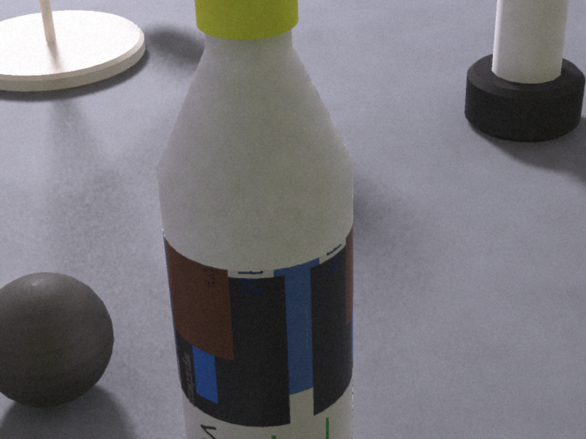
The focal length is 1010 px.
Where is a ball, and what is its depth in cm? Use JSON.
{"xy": [52, 339], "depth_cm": 40.2}
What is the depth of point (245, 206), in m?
0.295
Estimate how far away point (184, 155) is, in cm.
30.3
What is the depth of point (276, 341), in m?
0.320
